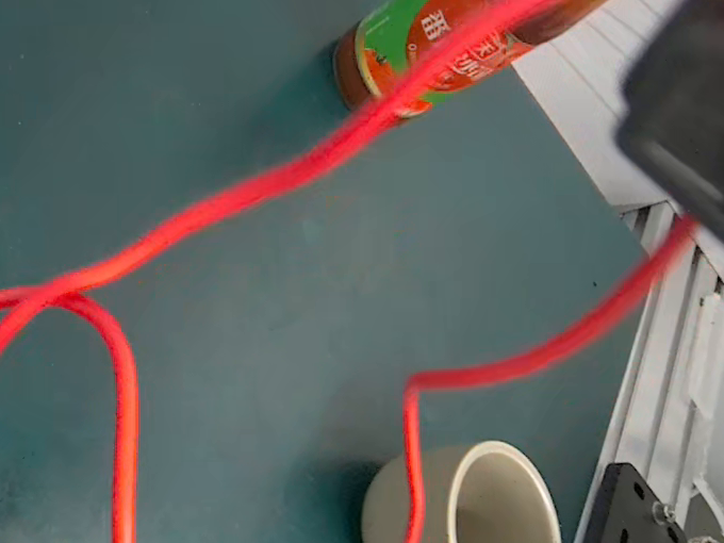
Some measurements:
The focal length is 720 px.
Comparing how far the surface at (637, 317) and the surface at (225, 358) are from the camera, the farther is the surface at (637, 317).
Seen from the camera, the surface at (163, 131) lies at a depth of 29.5cm.
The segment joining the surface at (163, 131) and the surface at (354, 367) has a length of 13.2cm.
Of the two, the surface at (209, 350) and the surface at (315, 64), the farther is the surface at (315, 64).
